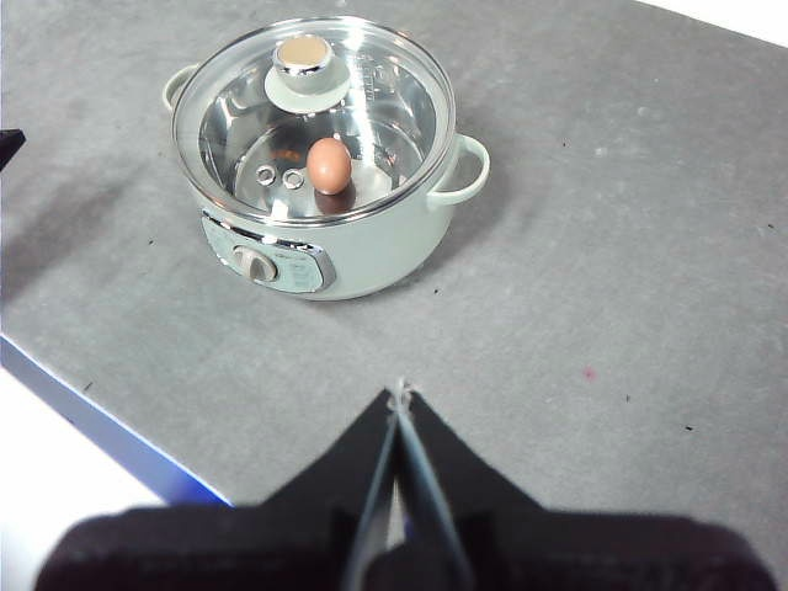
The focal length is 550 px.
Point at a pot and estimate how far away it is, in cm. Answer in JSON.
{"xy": [323, 235], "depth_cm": 42.6}
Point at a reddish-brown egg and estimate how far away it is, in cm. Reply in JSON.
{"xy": [329, 164], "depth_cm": 49.6}
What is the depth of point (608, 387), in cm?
48.5
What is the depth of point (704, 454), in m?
0.455
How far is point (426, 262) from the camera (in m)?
0.552
